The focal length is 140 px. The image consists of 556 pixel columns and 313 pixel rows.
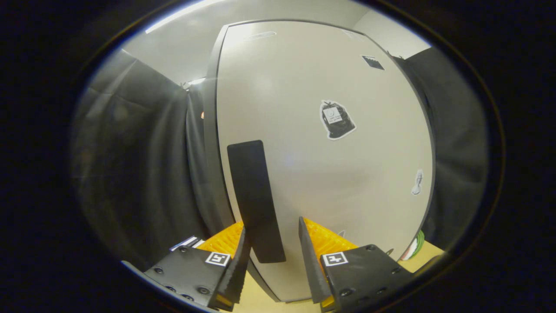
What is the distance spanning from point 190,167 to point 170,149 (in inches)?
6.81

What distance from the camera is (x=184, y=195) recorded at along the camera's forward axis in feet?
2.097

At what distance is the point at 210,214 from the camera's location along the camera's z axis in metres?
0.674

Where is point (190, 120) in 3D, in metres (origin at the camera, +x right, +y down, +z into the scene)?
(-0.575, -0.303, 0.729)

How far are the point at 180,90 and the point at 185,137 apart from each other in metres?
0.430

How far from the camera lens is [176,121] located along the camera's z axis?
26.10 inches

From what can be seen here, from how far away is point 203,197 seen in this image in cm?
68.2

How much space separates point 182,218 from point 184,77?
1156mm

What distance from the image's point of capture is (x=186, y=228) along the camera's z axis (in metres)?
0.572

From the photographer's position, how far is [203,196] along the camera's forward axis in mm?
683

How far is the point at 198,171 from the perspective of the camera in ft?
2.277

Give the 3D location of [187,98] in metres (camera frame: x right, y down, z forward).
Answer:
(-0.672, -0.524, 0.751)

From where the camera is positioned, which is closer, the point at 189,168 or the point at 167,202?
the point at 167,202

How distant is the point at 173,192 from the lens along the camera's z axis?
1.913 ft

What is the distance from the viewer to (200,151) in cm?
70.2

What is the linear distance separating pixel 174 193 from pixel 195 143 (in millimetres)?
349

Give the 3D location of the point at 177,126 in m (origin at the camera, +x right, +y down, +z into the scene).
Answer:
(-0.635, -0.246, 0.668)

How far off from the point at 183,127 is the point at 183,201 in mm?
515

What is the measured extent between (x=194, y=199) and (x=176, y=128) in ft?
1.640
